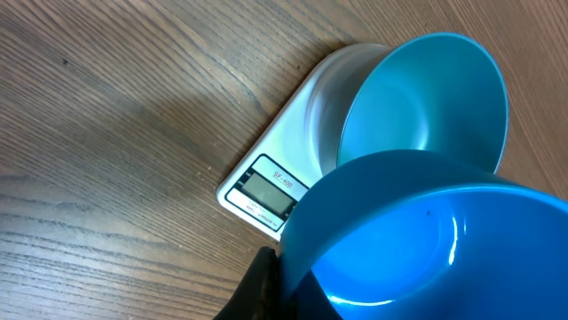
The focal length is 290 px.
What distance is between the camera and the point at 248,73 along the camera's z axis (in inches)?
10.03

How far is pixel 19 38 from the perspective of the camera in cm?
19.3

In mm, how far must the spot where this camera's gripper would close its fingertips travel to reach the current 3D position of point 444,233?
61

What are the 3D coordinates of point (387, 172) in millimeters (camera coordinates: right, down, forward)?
(29, 3, 82)

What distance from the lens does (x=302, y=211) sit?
0.297ft

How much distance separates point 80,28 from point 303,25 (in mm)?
175

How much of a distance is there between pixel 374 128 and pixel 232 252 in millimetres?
185

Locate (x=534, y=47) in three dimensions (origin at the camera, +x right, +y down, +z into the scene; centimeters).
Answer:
(33.7, -15.2, 38.5)

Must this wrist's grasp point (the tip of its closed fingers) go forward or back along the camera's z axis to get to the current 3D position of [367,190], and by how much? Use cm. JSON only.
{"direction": "back", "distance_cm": 2.0}

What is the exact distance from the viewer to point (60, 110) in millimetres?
211

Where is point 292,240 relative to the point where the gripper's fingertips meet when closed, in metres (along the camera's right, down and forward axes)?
(0.003, -0.012, -0.015)

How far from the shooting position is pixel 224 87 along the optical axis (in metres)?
0.25

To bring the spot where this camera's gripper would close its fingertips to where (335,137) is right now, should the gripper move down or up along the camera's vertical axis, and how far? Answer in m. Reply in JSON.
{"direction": "up", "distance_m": 0.050}

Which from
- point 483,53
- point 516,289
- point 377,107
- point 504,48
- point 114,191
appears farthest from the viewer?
point 504,48

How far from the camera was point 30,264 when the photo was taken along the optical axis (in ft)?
0.75

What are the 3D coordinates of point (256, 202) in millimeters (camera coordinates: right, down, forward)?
(-26, 39, 270)

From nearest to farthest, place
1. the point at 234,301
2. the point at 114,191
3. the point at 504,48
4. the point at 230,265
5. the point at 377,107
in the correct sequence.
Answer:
the point at 234,301, the point at 114,191, the point at 377,107, the point at 230,265, the point at 504,48

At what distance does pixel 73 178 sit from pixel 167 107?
0.300ft

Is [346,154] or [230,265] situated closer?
[346,154]

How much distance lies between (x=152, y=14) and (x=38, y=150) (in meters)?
0.13

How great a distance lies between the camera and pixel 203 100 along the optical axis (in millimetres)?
246

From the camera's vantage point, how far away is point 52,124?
211 millimetres

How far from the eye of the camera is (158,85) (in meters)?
0.23

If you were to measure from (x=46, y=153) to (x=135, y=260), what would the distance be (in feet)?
0.37

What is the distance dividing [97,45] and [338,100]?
0.595ft

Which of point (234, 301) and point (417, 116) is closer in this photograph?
point (234, 301)

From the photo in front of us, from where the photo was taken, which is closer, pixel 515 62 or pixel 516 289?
pixel 516 289
